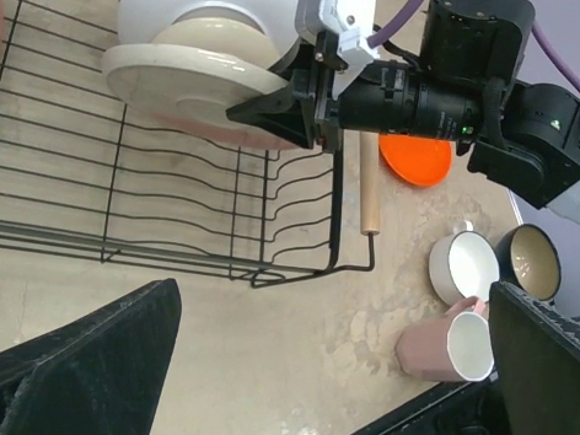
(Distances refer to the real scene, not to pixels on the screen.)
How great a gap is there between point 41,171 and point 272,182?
255mm

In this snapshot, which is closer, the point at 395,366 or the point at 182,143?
the point at 182,143

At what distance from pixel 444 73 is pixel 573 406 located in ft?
1.02

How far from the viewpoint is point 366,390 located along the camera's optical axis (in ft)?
2.19

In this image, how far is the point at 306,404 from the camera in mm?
624

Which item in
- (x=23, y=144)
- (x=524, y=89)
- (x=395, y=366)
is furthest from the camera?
(x=395, y=366)

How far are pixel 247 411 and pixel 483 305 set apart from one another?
1.058 ft

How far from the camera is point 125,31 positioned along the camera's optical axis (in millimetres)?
555

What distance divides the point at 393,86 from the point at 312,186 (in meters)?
0.34

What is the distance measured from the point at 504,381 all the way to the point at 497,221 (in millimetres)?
808

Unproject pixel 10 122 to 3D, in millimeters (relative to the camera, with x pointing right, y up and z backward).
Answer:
(-274, 95, -559)

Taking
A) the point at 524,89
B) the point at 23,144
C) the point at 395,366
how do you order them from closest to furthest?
the point at 524,89
the point at 23,144
the point at 395,366

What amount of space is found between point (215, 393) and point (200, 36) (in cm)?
37.0

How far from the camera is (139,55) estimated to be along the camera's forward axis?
0.42 metres

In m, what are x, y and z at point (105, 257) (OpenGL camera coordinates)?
(-0.185, -0.040, -0.566)

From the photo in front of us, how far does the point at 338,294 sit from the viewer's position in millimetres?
684

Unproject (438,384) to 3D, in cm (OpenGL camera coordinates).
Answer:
(20.4, -22.8, -71.2)

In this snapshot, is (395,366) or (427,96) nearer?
(427,96)

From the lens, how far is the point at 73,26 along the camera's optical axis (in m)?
0.61

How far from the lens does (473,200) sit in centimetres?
85.4

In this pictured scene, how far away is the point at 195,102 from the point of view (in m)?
0.47

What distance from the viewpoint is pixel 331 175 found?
728 mm

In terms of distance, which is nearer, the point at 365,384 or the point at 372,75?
the point at 372,75
